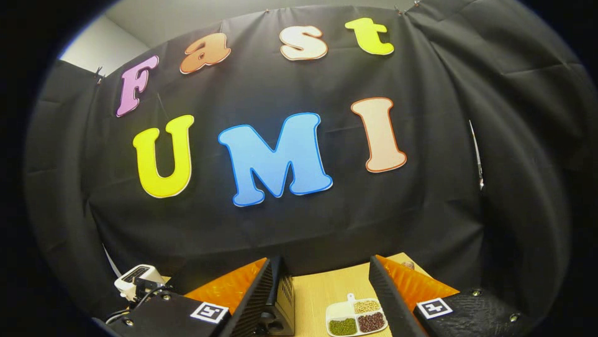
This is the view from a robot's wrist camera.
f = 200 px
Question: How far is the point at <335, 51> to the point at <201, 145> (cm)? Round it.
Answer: 64 cm.

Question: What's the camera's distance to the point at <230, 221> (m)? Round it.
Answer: 0.65 m.

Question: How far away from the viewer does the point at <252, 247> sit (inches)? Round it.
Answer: 26 in.

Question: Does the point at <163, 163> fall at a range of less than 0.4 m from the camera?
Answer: No.

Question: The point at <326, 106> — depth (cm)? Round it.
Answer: 65 cm.

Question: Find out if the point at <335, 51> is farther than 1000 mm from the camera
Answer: No.

